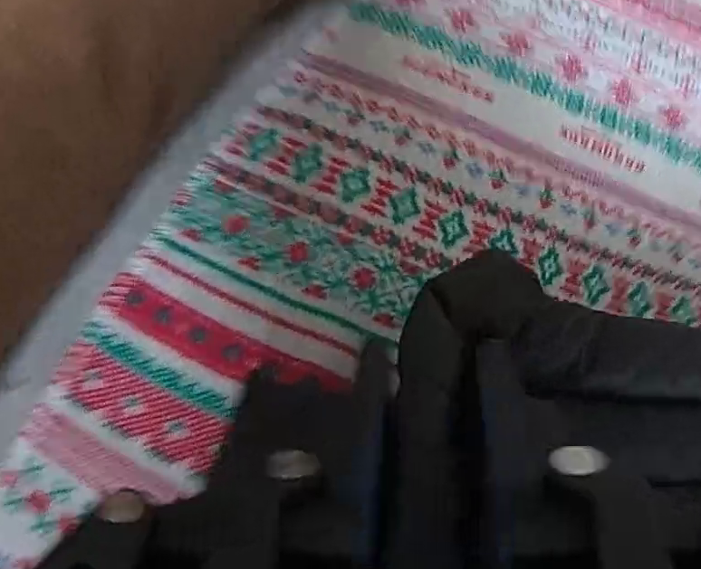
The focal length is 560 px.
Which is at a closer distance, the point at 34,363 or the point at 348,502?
the point at 348,502

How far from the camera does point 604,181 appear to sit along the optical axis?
196 millimetres

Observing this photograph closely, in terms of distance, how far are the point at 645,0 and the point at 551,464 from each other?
31.8 cm

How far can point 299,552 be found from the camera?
6.9 cm

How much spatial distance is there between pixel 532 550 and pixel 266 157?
15.0 centimetres

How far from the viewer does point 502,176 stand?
19.1 cm

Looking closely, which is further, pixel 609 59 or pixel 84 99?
pixel 609 59

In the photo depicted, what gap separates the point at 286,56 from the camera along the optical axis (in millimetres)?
206

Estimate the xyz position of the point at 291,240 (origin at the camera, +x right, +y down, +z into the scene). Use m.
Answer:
(-0.018, -0.013, 0.170)

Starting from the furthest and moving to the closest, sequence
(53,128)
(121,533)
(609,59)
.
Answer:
(609,59)
(53,128)
(121,533)

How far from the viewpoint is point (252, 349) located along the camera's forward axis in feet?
0.502

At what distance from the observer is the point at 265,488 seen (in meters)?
0.077

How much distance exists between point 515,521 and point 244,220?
0.126 m

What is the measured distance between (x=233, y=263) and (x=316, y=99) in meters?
0.073

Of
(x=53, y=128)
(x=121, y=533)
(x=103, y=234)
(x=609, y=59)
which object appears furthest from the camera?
(x=609, y=59)

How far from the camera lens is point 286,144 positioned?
0.186 metres

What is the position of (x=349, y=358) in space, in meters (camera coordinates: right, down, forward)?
(-0.001, 0.021, 0.155)

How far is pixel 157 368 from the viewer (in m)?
0.148

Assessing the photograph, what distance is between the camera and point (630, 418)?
136mm

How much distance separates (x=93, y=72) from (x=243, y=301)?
0.248 ft

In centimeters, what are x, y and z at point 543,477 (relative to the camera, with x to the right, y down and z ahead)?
(2.8, 3.0, 7.7)

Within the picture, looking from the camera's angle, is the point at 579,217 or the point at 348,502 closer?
the point at 348,502

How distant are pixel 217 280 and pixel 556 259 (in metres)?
0.109
